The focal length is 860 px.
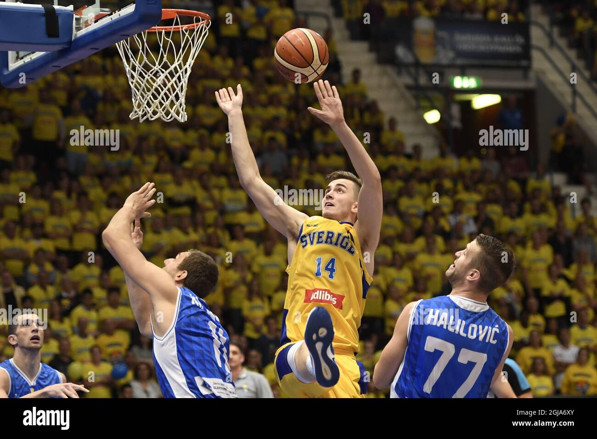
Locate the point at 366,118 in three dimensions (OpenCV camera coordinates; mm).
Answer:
(1045, -1555, 13234)

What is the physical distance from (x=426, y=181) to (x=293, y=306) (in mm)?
8062

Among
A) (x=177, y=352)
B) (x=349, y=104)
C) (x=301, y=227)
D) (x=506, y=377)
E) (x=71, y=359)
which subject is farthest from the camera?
(x=349, y=104)

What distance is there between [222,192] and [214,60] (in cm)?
234

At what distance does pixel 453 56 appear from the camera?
48.5 ft

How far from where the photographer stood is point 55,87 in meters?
11.4

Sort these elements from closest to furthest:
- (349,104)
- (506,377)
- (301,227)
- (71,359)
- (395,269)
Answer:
(301,227) → (506,377) → (71,359) → (395,269) → (349,104)

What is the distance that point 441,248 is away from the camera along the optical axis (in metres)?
11.5

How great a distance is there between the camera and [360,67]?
49.3 ft

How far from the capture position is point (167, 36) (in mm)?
11336

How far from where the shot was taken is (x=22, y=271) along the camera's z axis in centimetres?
963

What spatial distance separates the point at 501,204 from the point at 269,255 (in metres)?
4.06

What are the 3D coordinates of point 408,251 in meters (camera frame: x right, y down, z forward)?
(1.46, 0.43, 11.37)

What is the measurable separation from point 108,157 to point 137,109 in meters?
5.29

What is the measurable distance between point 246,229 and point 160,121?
79.2 inches

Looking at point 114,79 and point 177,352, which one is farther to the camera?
point 114,79

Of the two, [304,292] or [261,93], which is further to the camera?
[261,93]

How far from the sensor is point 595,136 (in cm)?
1526

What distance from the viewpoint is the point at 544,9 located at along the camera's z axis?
1702cm

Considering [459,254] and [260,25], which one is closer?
[459,254]

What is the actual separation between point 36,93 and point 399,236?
519cm

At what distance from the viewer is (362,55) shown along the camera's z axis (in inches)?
598

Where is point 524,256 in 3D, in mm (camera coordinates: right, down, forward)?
(3126, 517, 11859)
